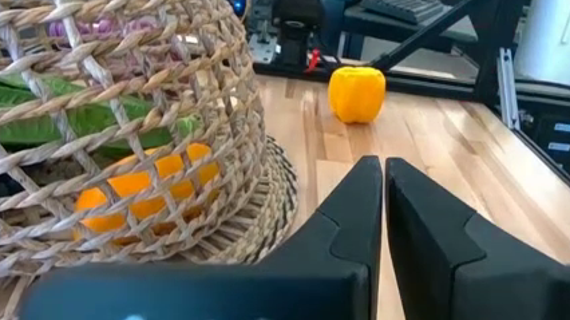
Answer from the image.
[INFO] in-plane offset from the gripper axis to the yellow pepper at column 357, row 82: right by 0.3 cm, then down by 9.4 cm
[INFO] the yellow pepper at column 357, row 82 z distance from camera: 49.5 cm
